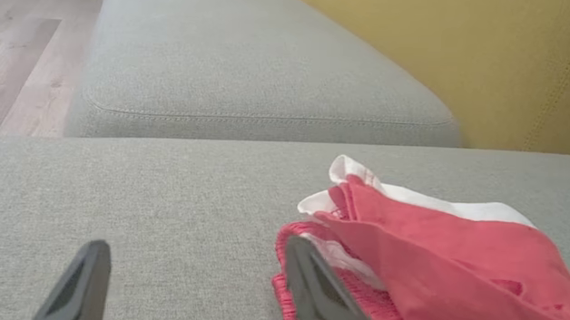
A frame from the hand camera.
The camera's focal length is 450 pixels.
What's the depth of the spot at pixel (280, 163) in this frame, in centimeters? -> 38.8 cm
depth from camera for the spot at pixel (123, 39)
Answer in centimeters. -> 72.3 cm
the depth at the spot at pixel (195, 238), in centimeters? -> 26.8 cm
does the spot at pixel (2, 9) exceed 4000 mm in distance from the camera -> No
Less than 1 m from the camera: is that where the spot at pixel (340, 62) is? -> Yes
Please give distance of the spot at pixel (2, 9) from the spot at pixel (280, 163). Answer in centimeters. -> 238.3 cm
